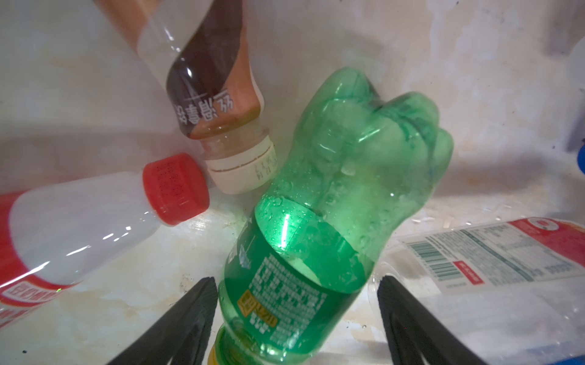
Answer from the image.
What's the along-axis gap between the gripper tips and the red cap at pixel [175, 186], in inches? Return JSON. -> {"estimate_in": 0.7}
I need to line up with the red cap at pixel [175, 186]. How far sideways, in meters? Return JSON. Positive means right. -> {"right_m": -0.052}
